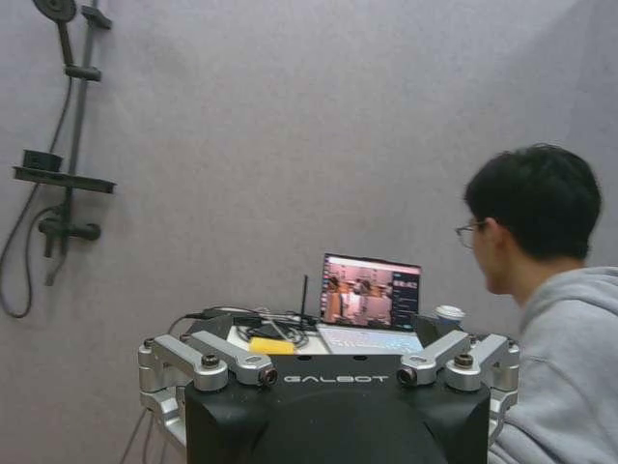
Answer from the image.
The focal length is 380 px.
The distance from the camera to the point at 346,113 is 1.40 meters.
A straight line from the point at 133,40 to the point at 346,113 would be 0.79 meters long.
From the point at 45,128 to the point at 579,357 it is 1.56 meters.
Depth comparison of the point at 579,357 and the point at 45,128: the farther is the point at 45,128.
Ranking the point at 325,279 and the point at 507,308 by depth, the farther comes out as the point at 507,308.
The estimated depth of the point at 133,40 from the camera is 1.30 meters.
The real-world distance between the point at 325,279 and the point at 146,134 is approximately 0.81 meters.
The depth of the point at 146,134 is 1.33 meters.
